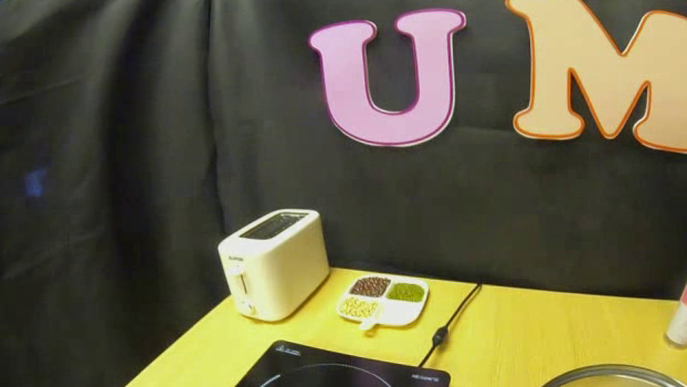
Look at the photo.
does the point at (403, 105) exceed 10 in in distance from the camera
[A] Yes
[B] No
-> A
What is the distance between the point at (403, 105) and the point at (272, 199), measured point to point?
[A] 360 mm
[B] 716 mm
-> A
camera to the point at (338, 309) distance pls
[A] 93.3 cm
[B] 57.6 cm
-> B
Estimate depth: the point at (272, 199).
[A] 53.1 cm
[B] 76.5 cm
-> B
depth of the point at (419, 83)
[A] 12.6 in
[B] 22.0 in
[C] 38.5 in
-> B
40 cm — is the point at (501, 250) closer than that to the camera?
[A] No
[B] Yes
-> A
